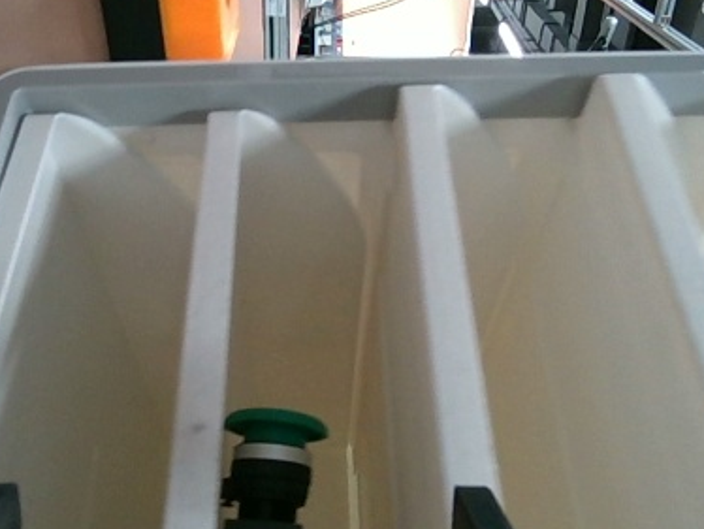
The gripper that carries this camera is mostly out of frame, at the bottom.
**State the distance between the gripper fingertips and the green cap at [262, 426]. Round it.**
9 cm.

